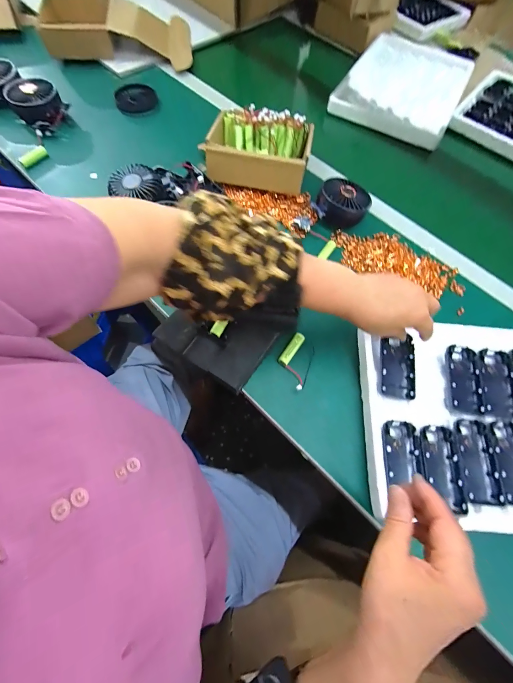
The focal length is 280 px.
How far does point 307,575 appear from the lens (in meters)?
0.544

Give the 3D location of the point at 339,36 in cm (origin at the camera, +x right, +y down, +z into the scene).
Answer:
(21.8, -80.1, 74.7)

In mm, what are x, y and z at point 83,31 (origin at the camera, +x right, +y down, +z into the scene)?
(-361, -650, 595)

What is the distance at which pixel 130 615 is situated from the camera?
0.168 metres

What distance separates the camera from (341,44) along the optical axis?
0.756 metres

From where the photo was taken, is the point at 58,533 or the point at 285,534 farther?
the point at 285,534

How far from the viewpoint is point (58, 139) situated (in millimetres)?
535

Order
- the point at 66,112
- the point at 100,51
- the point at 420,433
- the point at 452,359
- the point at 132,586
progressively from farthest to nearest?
1. the point at 100,51
2. the point at 66,112
3. the point at 452,359
4. the point at 420,433
5. the point at 132,586

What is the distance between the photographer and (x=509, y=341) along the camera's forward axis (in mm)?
398

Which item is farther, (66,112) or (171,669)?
(66,112)

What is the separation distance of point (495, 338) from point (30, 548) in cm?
53.0

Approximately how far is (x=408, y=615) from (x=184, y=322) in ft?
1.108

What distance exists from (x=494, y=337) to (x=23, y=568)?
1.744ft

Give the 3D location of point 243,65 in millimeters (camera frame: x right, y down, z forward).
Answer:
(-33, -722, 745)

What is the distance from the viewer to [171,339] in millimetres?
366

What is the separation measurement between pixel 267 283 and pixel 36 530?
0.741ft

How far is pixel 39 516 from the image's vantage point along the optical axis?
0.535ft

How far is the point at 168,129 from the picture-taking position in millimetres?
640

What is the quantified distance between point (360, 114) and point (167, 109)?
41.7 centimetres

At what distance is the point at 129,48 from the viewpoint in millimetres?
616

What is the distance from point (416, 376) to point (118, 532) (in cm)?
36.1

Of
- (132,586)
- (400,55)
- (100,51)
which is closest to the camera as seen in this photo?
(132,586)

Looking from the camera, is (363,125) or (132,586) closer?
(132,586)
